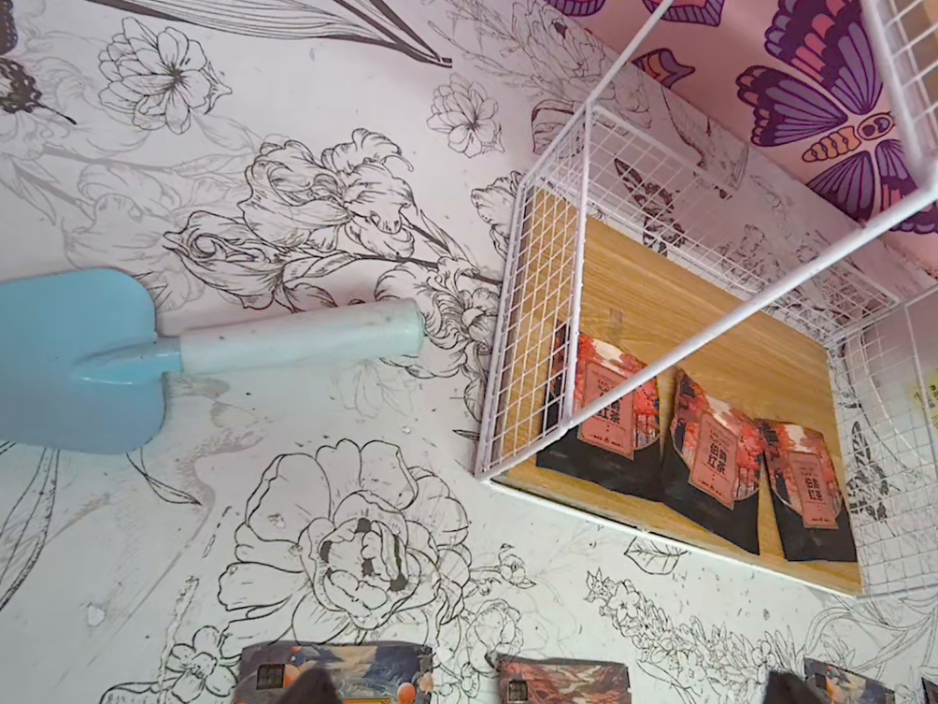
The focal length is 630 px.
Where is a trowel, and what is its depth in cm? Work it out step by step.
Location: (7, 358)
Edge pixels: (117, 453), (135, 279)
Size in the image = sqrt((135 - 117)**2 + (453 - 279)**2) = 175 px
True size ~ 6.8 cm
Distance = focal length * true size / size in the image = 630 * 6.8 / 175 = 24.5 cm
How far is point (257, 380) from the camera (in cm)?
28.2
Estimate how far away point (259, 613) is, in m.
0.25
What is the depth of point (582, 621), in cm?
32.2
